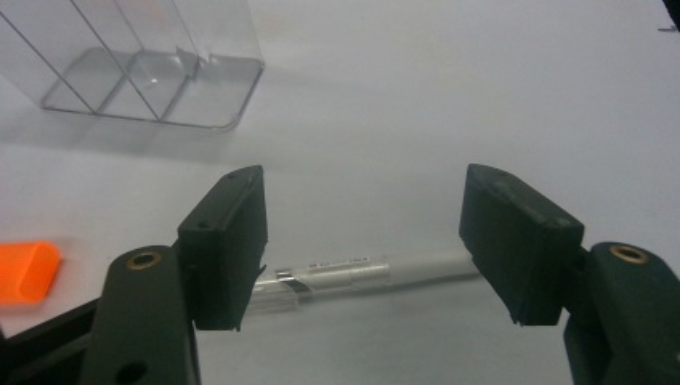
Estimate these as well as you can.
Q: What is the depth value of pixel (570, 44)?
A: 20.8 cm.
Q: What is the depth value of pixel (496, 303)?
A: 13.2 cm.
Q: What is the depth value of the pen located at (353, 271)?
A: 13.9 cm.
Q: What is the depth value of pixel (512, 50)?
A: 20.8 cm.
